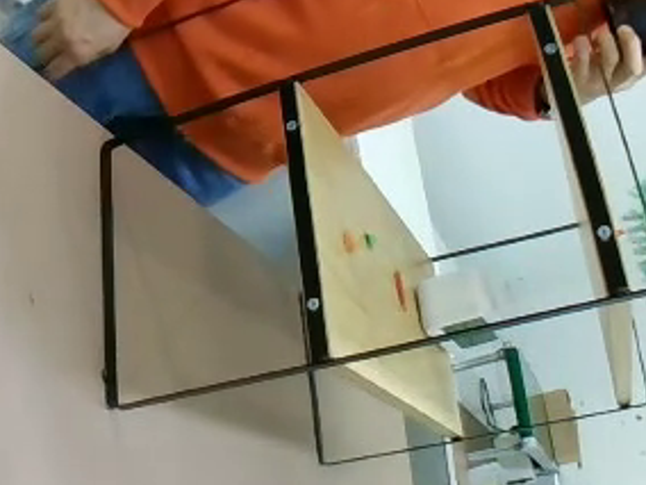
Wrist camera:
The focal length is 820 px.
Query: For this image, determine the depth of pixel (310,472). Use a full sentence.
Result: The distance between the lens and pixel (310,472) is 84.1 cm.
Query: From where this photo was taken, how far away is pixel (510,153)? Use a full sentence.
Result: Seen from the camera, pixel (510,153) lies at a depth of 336.3 cm.
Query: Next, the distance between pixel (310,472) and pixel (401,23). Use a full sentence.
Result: Between pixel (310,472) and pixel (401,23), the distance is 46.3 cm.
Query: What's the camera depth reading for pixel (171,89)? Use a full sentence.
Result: From the lens, pixel (171,89) is about 74.0 cm away.
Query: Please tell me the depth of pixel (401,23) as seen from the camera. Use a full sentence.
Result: Along the camera's viewing axis, pixel (401,23) is 70.2 cm out.
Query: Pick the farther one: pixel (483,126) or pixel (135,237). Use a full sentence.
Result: Of pixel (483,126) and pixel (135,237), the one with the larger depth is pixel (483,126).
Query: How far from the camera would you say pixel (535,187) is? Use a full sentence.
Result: From the look of it, pixel (535,187) is 354.1 cm from the camera.
